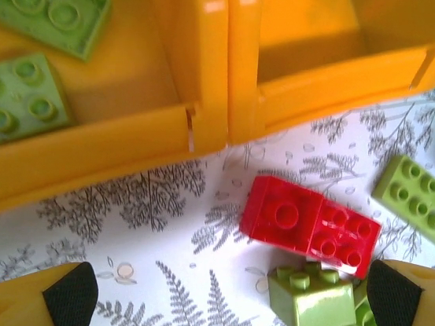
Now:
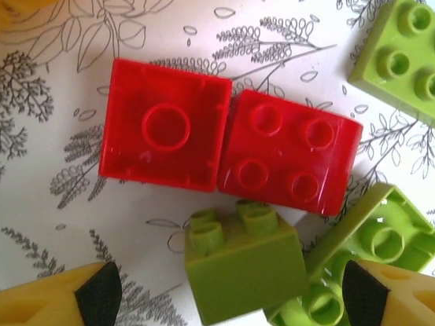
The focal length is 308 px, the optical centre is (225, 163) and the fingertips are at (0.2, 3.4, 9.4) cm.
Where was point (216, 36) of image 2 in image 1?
[302, 160]
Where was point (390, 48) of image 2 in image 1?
[398, 183]
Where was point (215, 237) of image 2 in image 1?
[306, 282]
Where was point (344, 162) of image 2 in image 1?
[372, 247]
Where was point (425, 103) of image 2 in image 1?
[414, 217]
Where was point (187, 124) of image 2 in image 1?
[297, 215]
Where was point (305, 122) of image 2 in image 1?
[356, 221]
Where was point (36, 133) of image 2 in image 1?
[191, 203]
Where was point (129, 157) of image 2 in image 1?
[264, 229]
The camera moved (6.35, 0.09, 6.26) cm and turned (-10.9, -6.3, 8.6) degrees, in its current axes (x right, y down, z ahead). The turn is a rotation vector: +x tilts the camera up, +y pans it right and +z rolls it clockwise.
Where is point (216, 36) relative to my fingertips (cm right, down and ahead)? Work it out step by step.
In image 1: (302, 160)
Lens distortion: small
With the camera's turn undone = (302, 160) rotated by (10.9, 6.3, -8.6) degrees = (336, 85)
Parallax in x = 336 - 216 = 120 px
Pixels from centre = 336 - 225 = 111 px
Depth = (focal length · move right - pixels from centre · move ahead) / parallax = (308 · 6.35 - 111 · 6.26) / 120 = (1955.8 - 694.86) / 120 = 1260.94 / 120 = 10.5 cm
Right of the camera = (x - centre x) · depth / focal length = (216 - 225) · 10.5 / 308 = -0.3 cm
Down from the camera = (y - centre y) · depth / focal length = (36 - 163) · 10.5 / 308 = -4.3 cm
Offset = (right, down, depth) - fingertips = (-0.3, -4.3, 10.5) - (0.2, 3.4, 9.4) = (-0.5, -7.7, 1.1) cm
Between the fingers? no
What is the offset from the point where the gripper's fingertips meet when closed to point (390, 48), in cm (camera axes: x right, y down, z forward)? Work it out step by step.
In image 1: (398, 183)
Lens distortion: small
With the camera's turn undone = (398, 183) rotated by (10.9, 6.3, -8.6) degrees = (445, 92)
Parallax in x = 445 - 390 = 55 px
Pixels from centre = 445 - 225 = 220 px
Depth = (focal length · move right - pixels from centre · move ahead) / parallax = (308 · 6.35 - 220 · 6.26) / 55 = (1955.8 - 1377.2) / 55 = 578.6 / 55 = 10.5 cm
Right of the camera = (x - centre x) · depth / focal length = (390 - 225) · 10.5 / 308 = 5.6 cm
Down from the camera = (y - centre y) · depth / focal length = (48 - 163) · 10.5 / 308 = -3.9 cm
Offset = (right, down, depth) - fingertips = (5.6, -3.9, 10.5) - (0.2, 3.4, 9.4) = (5.4, -7.3, 1.1) cm
Between the fingers? no
